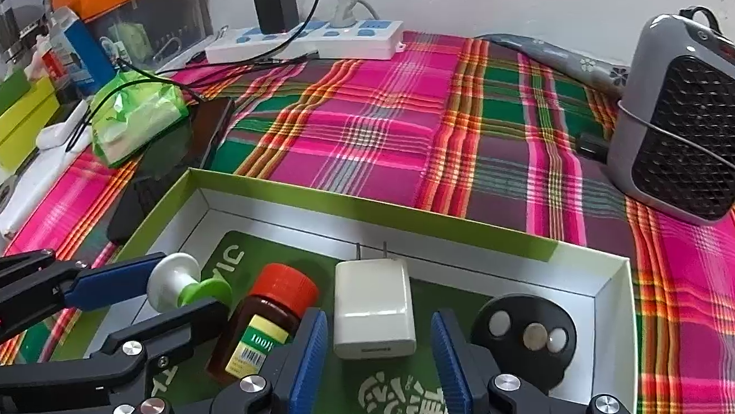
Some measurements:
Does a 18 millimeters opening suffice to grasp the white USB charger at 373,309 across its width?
Nope
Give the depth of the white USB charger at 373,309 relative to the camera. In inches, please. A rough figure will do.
5 inches
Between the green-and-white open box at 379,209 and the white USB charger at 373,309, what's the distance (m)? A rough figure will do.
0.05 meters
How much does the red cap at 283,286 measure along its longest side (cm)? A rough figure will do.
3 centimeters
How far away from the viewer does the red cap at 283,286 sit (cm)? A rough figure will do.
14 centimeters
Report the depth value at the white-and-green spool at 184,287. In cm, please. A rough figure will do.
13 centimeters
